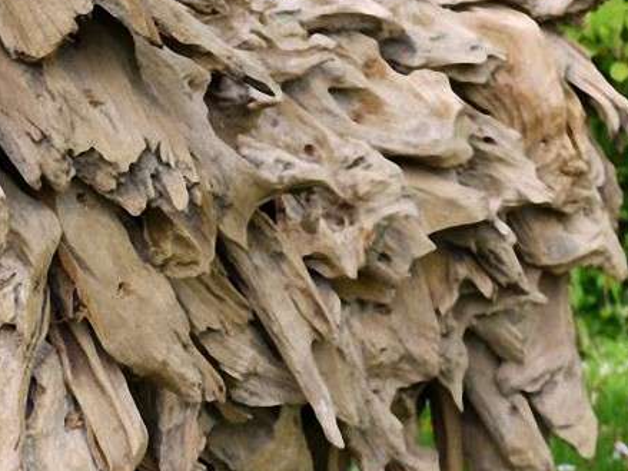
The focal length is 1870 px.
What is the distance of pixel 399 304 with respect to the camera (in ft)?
8.12

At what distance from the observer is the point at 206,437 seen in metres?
2.17

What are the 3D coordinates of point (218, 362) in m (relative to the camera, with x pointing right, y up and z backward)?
(-0.11, -0.14, -2.07)

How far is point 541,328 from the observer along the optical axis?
2.83 meters

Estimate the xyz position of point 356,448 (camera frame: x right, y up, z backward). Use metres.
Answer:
(0.05, -0.28, -2.42)

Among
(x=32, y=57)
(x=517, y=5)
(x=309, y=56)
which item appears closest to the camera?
(x=32, y=57)

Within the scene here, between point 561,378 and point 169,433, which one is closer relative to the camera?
point 169,433

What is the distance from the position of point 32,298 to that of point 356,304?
0.74 meters

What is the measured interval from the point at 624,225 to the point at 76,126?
3.91m

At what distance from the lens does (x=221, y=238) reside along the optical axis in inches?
80.1

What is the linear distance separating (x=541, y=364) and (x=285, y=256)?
0.80m

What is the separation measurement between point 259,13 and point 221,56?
17.1 inches

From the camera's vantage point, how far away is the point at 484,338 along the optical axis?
277cm

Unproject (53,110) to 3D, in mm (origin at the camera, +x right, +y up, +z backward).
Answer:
(-244, 117, -1745)

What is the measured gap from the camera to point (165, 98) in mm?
1858

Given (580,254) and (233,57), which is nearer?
(233,57)

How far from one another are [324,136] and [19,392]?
0.67 metres

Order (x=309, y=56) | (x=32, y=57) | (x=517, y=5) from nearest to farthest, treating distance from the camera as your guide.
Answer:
(x=32, y=57) < (x=309, y=56) < (x=517, y=5)

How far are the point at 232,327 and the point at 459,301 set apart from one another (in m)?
0.66

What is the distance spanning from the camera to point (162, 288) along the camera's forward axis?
1.88 meters

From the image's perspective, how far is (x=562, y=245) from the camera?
2725mm

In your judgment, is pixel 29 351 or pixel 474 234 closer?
pixel 29 351

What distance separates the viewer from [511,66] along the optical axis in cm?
269
